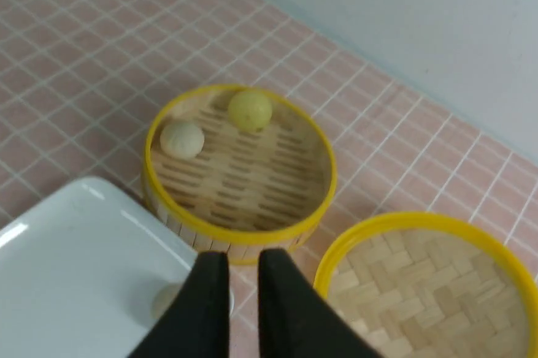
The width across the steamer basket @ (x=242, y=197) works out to 22.1 cm.
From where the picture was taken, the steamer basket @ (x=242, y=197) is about 64.0 cm away.
